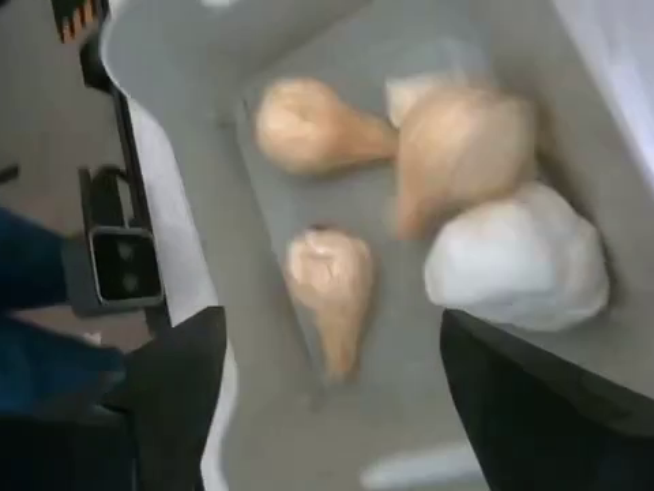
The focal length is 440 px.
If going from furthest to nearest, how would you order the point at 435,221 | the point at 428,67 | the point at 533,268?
the point at 428,67 → the point at 435,221 → the point at 533,268

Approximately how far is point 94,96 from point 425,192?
1685 millimetres

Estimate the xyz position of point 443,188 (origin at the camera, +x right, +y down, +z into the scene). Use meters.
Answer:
(0.041, -0.020, 0.162)

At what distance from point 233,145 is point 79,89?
1.65 m

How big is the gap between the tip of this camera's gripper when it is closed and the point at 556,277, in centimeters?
7.5

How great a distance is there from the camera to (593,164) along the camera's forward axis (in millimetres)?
181

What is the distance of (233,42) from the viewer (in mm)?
203

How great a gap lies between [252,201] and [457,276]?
12.2 cm

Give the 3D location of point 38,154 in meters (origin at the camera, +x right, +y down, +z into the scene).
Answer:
(-1.122, -0.353, 1.634)

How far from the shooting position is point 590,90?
183mm

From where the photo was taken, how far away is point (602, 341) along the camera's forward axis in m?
0.18

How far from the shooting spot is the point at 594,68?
183 mm

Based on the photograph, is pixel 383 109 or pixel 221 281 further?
pixel 383 109

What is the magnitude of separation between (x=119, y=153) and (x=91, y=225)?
0.07 meters

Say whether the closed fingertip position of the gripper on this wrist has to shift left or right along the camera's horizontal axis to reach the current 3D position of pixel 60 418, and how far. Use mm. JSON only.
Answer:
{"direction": "left", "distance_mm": 38}

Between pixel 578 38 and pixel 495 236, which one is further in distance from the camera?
pixel 578 38

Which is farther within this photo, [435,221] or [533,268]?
[435,221]

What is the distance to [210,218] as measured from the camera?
19.3 cm

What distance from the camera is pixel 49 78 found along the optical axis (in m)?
1.63

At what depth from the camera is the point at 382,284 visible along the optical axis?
0.21 metres

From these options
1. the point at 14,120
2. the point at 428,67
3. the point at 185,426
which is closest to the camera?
the point at 185,426

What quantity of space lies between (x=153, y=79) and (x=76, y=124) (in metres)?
1.64

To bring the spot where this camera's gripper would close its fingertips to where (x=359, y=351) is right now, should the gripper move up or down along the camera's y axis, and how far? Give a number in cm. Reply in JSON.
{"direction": "down", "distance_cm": 3.1}

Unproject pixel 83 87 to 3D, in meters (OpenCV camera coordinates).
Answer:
(-0.886, -0.573, 1.542)

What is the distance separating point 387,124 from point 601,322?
0.383ft

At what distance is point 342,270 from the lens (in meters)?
0.18

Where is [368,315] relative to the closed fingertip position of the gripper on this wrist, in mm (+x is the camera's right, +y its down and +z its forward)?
(16, 14, 101)
